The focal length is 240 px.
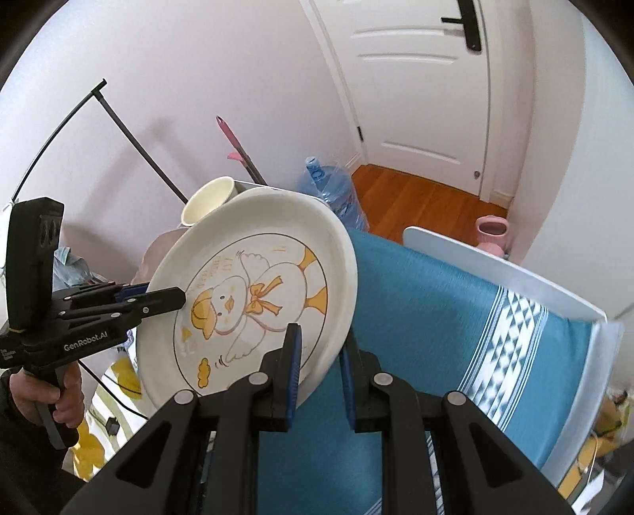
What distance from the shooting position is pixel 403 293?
246mm

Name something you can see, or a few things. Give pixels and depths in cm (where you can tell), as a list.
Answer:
- blue water bottle (333, 190)
- white door (420, 87): 78.8 cm

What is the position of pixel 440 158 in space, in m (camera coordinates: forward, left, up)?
(1.099, -0.671, 0.608)

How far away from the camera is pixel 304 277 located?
15.2cm

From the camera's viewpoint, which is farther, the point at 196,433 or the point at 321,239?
the point at 321,239

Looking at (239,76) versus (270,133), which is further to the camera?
(270,133)

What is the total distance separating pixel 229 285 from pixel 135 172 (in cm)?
76.7

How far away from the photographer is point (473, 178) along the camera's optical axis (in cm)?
104.6

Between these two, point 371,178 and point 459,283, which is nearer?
point 459,283

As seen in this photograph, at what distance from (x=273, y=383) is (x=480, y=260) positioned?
222 mm

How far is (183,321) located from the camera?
0.562ft

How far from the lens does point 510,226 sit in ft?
1.61

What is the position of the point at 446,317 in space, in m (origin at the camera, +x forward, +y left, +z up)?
(0.218, -0.131, -0.047)

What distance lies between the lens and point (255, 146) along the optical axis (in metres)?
0.91

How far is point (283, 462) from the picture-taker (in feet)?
0.65

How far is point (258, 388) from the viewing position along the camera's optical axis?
7.2cm

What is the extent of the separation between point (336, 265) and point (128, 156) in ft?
2.73

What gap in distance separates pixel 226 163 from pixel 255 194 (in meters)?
0.83
